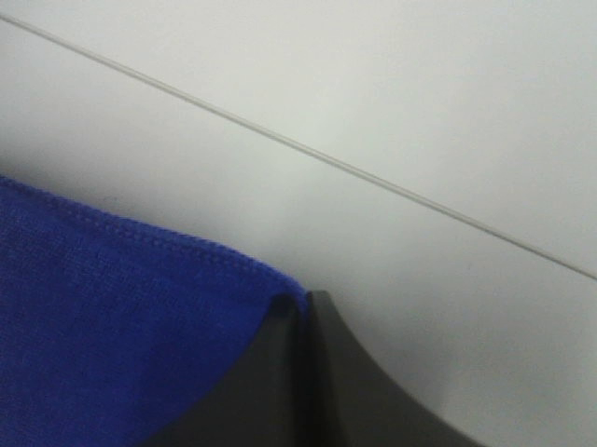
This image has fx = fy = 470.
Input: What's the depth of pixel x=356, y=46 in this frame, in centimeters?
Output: 24.8 cm
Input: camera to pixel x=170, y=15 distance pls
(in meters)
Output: 0.256 m
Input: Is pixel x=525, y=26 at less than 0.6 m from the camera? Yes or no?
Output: Yes
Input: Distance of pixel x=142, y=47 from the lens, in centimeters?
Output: 25.0 cm
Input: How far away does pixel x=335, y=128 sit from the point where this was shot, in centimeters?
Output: 23.2 cm
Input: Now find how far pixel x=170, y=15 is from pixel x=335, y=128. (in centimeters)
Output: 11.2 cm
